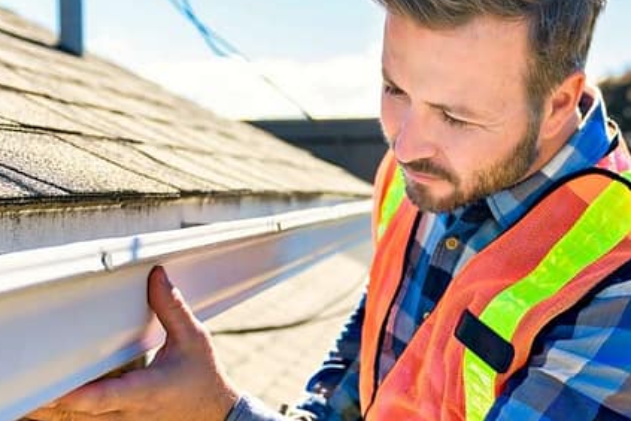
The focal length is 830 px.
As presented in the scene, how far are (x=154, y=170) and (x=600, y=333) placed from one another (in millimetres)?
983

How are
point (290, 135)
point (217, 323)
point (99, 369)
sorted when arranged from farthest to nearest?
point (290, 135) → point (217, 323) → point (99, 369)

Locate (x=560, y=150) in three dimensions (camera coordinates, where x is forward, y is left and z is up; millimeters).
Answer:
(1592, -461, 116)

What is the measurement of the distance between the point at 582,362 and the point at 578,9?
60cm

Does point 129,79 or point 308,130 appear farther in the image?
point 308,130

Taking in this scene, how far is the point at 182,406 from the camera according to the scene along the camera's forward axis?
3.77 ft

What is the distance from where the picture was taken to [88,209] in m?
1.19

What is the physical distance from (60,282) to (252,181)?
166 cm

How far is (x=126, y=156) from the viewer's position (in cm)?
184

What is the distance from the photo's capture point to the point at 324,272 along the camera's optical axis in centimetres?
523

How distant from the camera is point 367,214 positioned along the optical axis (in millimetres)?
3618

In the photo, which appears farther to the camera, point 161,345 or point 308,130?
point 308,130

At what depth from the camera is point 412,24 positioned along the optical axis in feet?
4.50

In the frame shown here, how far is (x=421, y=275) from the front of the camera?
5.88 feet

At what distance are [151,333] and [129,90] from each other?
2828 mm

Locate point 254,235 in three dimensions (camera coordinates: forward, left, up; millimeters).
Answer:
(1638, 122, -48)

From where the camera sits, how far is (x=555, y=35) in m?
1.41

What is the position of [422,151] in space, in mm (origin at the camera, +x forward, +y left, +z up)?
(1466, -188, 105)

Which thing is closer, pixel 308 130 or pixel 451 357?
pixel 451 357

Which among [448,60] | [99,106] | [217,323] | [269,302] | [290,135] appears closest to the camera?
[448,60]

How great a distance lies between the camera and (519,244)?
4.69 ft

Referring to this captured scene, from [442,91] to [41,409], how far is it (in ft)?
2.61

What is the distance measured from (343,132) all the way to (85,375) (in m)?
7.78
